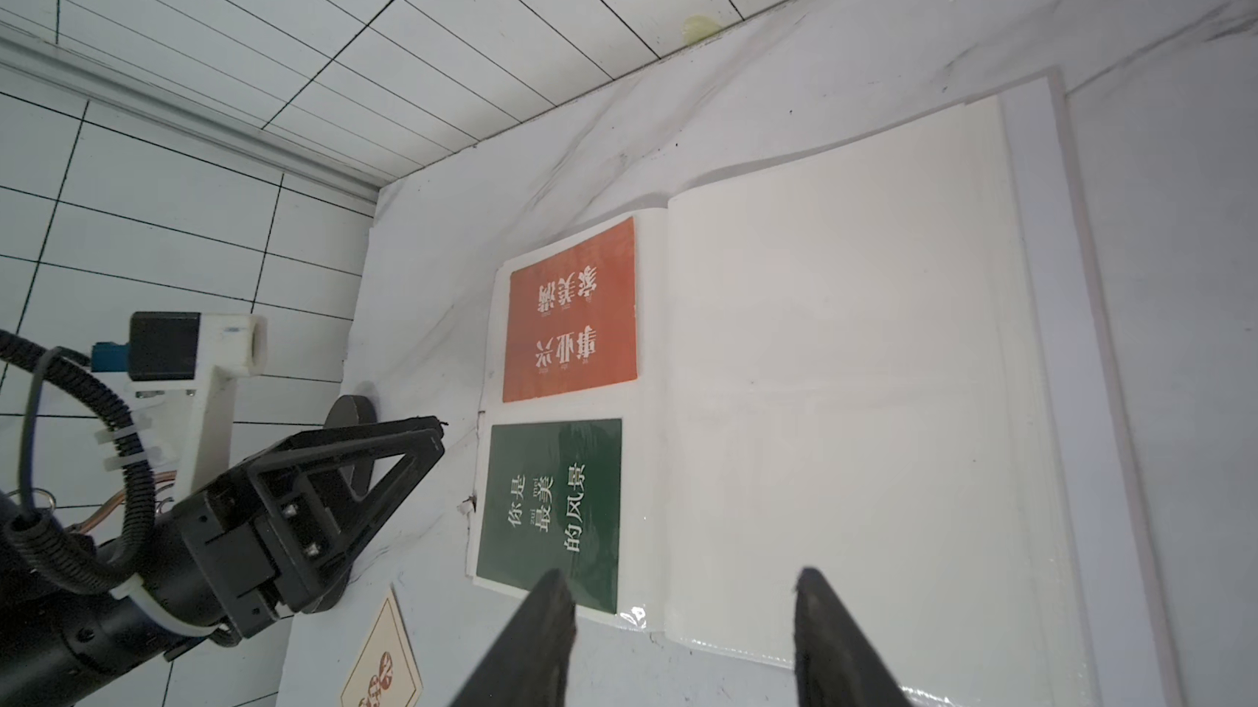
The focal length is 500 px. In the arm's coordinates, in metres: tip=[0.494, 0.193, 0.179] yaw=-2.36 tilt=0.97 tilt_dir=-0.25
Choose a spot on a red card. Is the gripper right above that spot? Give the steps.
Red card: at (574, 293)
Going straight down, the gripper lands at: (902, 539)
Error right in the image ≈ -0.206 m
Error up in the image ≈ 0.147 m
Image right, in the arm's axes = (cos(yaw), sin(yaw)) = (cos(-2.36), sin(-2.36)) = (-0.710, -0.704)
Image up, in the arm's axes = (-sin(yaw), cos(yaw)) = (0.704, -0.710)
Move = error right × image right + error up × image up = -0.206 × (-0.710, -0.704) + 0.147 × (0.704, -0.710) = (0.250, 0.041) m
Goal = tip + move = (0.494, 0.193) + (0.250, 0.041) = (0.744, 0.234) m
Distance to move = √(0.250² + 0.041²) = 0.253 m
Lined up (within 0.02 m)? 0.253 ≥ 0.02, so no
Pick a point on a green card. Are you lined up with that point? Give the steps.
Green card: at (554, 463)
Going straight down, the gripper lands at: (902, 539)
Error right in the image ≈ -0.224 m
Error up in the image ≈ 0.036 m
Image right, in the arm's axes = (cos(yaw), sin(yaw)) = (cos(-2.36), sin(-2.36)) = (-0.710, -0.704)
Image up, in the arm's axes = (-sin(yaw), cos(yaw)) = (0.704, -0.710)
Move = error right × image right + error up × image up = -0.224 × (-0.710, -0.704) + 0.036 × (0.704, -0.710) = (0.184, 0.132) m
Goal = tip + move = (0.494, 0.193) + (0.184, 0.132) = (0.678, 0.325) m
Distance to move = √(0.184² + 0.132²) = 0.226 m
Lined up (within 0.02 m)? 0.226 ≥ 0.02, so no
